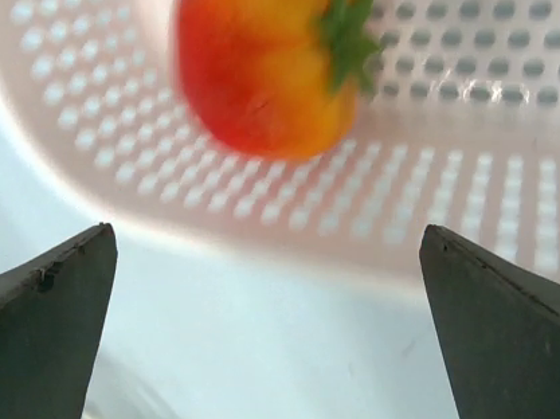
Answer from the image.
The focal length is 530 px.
The camera is separated from the point at (195, 278) by 342 millimeters.
The distance between the camera and the point at (96, 261) comes out to 135 millimeters.
Of the point at (120, 324) and the point at (383, 141), the more remote from the camera is the point at (120, 324).
The camera sees the point at (353, 374) at a depth of 319 millimeters.
